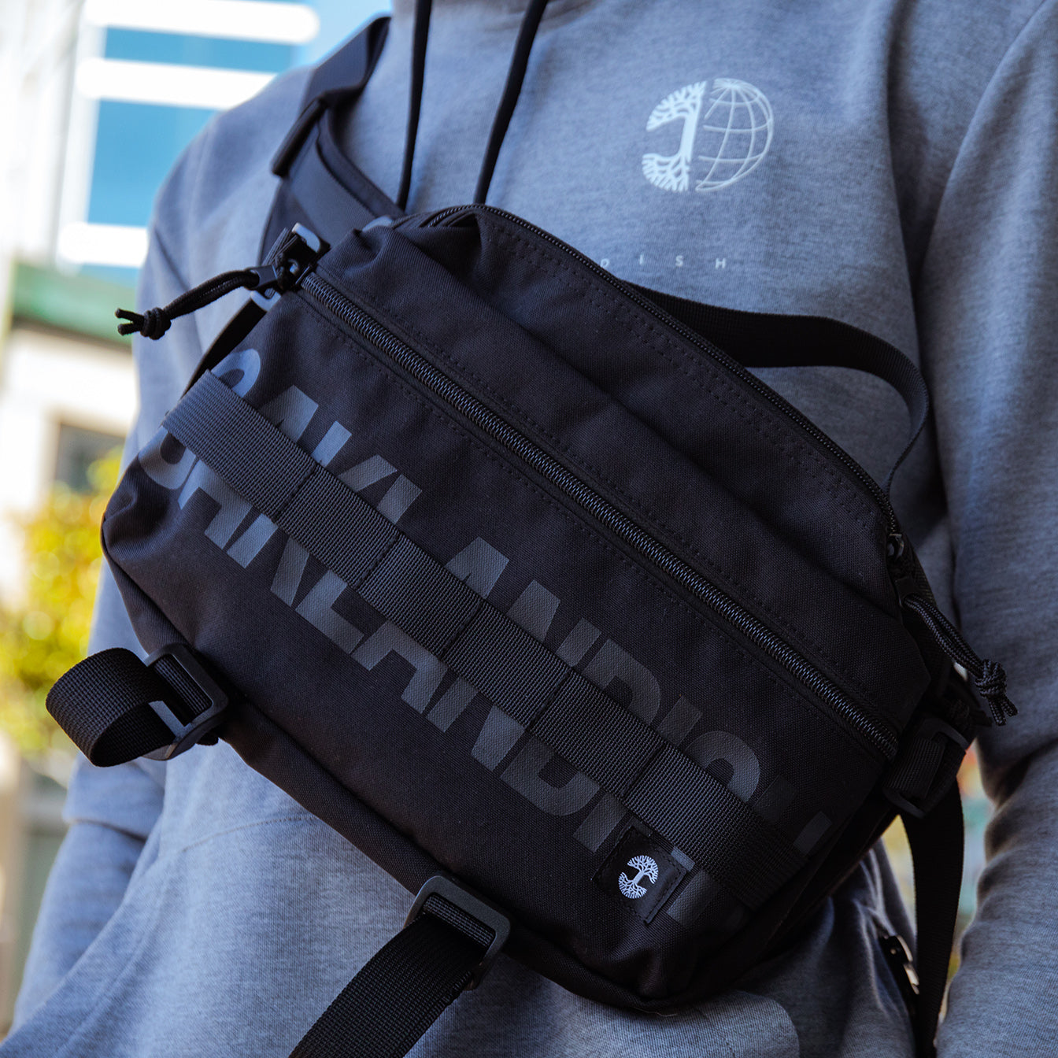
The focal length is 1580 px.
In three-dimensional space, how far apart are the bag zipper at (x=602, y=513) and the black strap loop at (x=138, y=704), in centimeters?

About 14.7 cm

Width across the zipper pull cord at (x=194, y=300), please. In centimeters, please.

About 0.7 cm

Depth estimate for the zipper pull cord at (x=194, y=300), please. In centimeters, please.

About 50.2 cm

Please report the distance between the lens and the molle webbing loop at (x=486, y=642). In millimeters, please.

About 454 mm

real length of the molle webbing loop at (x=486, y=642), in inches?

About 8.7 in

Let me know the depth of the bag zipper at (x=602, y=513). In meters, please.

About 0.459 m

